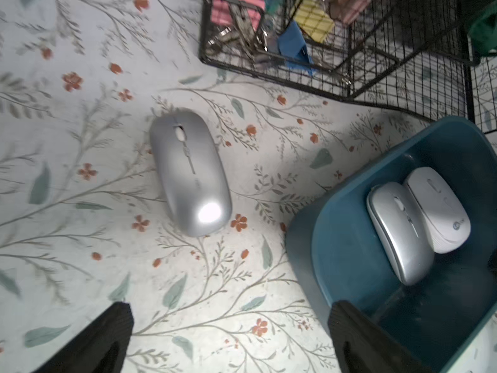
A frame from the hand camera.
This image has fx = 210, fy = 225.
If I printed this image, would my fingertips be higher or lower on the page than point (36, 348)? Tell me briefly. The fingertips are higher in the image.
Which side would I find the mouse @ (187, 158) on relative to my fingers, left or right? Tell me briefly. For the mouse @ (187, 158), it's left.
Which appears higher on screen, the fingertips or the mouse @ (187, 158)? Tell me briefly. The mouse @ (187, 158) is higher in the frame.
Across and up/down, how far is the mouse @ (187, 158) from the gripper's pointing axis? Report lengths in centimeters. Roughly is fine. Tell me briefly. Shift 4 centimeters left and 3 centimeters up.
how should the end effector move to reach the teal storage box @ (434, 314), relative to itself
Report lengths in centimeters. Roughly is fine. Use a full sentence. The teal storage box is 21 centimeters right, 11 centimeters down and 7 centimeters forward.
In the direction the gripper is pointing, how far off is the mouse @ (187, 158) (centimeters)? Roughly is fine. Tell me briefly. Around 12 centimeters to go.
